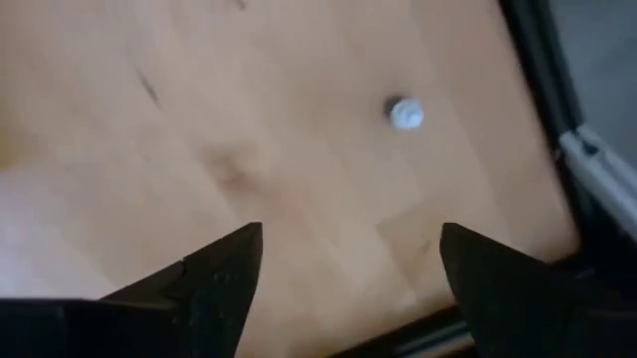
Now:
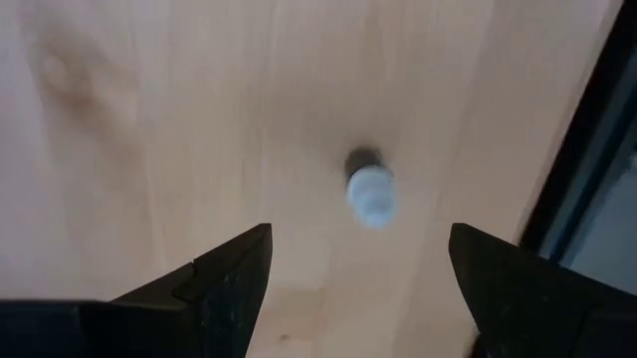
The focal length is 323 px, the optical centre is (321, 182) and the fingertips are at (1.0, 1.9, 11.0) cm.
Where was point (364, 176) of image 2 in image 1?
[397, 106]
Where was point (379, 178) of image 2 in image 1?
[406, 101]
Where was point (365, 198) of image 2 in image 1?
[403, 115]
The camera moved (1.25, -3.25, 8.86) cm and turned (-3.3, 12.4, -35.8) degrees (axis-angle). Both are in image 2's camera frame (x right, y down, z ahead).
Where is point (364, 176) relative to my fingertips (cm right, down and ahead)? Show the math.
Same point in image 1: (397, 106)
Lens distortion: small
Without the rotation = (397, 106) rotated by (3.3, -12.4, 35.8) degrees = (365, 127)
Parallax in y = 127 - 176 = -49 px
Pixels from centre = 127 - 182 = -55 px
Depth = (focal length * move down - pixels from centre * move ahead) / parallax = (323 * (-3.25) - (-55) * 8.86) / (-49) = (-1049.75 - (-487.3)) / (-49) = -562.45 / (-49) = 11.5 cm
Right of the camera = (x - centre x) * depth / focal length = (364 - 321) * 11.5 / 323 = 1.5 cm
Down from the camera = (y - centre y) * depth / focal length = (176 - 182) * 11.5 / 323 = -0.2 cm
Offset = (right, down, depth) - fingertips = (1.5, -0.2, 11.5) - (1.0, 1.9, 11.0) = (0.5, -2.1, 0.5) cm
Would closing now pinch that exact spot? no
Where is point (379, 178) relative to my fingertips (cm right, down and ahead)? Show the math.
Same point in image 1: (406, 101)
Lens distortion: small
Without the rotation = (406, 101) rotated by (3.3, -12.4, 35.8) degrees = (374, 129)
Parallax in y = 129 - 178 = -49 px
Pixels from centre = 129 - 182 = -53 px
Depth = (focal length * move down - pixels from centre * move ahead) / parallax = (323 * (-3.25) - (-53) * 8.86) / (-49) = (-1049.75 - (-469.58)) / (-49) = -580.17 / (-49) = 11.8 cm
Right of the camera = (x - centre x) * depth / focal length = (379 - 321) * 11.8 / 323 = 2.1 cm
Down from the camera = (y - centre y) * depth / focal length = (178 - 182) * 11.8 / 323 = -0.1 cm
Offset = (right, down, depth) - fingertips = (2.1, -0.1, 11.8) - (1.0, 1.9, 11.0) = (1.1, -2.0, 0.8) cm
Would closing now pinch that exact spot? maybe
